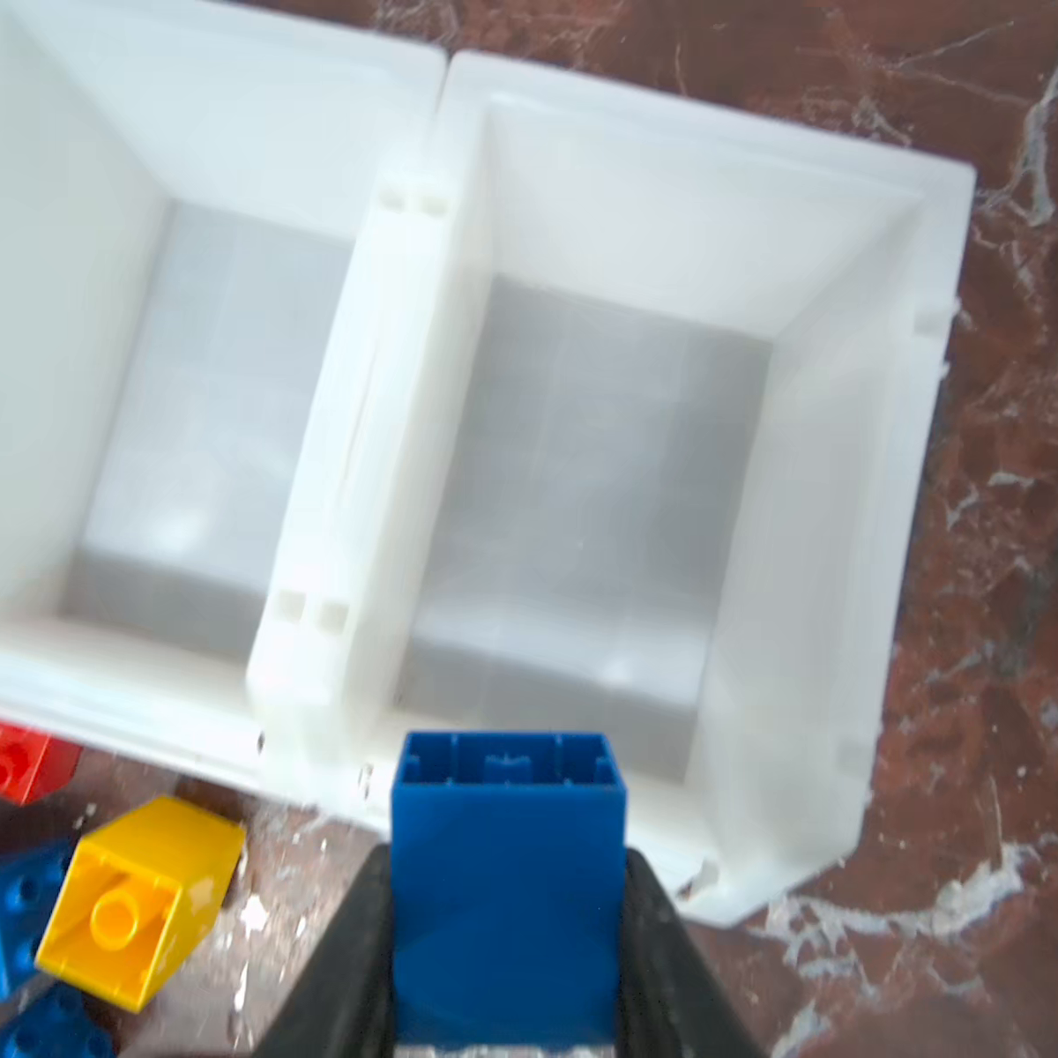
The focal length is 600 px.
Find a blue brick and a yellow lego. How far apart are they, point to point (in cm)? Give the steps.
Blue brick: pixel (504, 806), depth ≈ 7.8 cm
Yellow lego: pixel (152, 868), depth ≈ 16.5 cm
Gap across the image ≈ 11.0 cm
Depth gap = 16.5 - 7.8 = 8.7 cm
Total distance = √(gap across the image² + depth gap²) = √(11.0² + 8.7²) = 14.0 cm
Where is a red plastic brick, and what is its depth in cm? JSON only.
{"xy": [4, 758], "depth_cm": 18.7}
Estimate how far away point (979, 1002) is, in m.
0.190
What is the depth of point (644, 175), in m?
0.144
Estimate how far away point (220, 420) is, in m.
0.209
